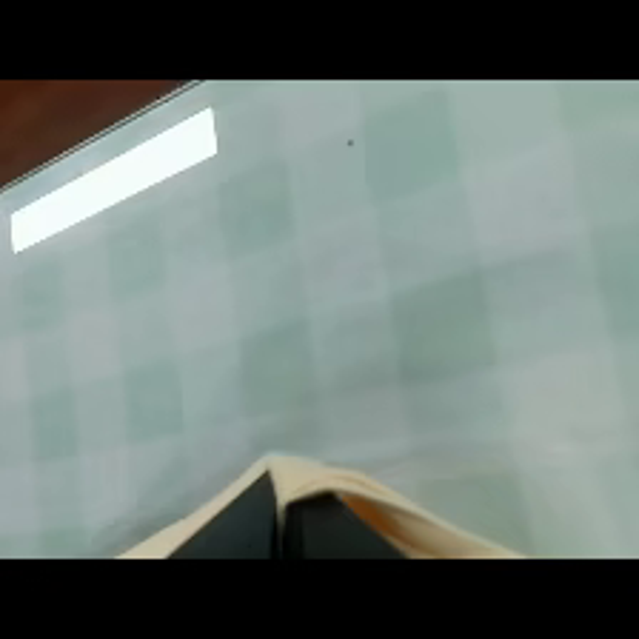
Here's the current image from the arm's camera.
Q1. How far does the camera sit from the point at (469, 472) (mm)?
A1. 250 millimeters

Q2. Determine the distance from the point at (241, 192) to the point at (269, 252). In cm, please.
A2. 3.4 centimeters

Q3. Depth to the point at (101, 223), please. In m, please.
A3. 0.360 meters

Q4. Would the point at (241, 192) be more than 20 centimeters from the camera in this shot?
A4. yes

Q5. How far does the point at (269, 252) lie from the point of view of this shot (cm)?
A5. 30.2 centimeters

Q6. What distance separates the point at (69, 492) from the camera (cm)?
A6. 36.9 centimeters

